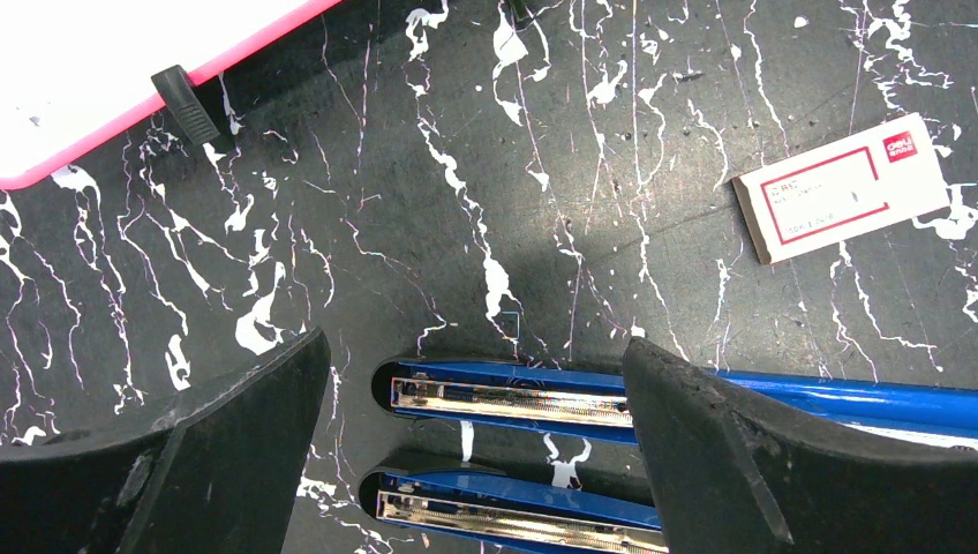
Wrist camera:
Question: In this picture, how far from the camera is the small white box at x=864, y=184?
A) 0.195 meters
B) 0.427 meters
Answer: A

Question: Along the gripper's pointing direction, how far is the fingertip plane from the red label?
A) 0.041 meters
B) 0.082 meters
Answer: B

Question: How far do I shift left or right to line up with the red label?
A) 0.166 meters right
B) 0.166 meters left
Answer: A

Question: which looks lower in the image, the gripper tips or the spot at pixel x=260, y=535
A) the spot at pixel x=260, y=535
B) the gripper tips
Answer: A

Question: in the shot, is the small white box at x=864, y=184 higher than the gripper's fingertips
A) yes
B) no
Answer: A

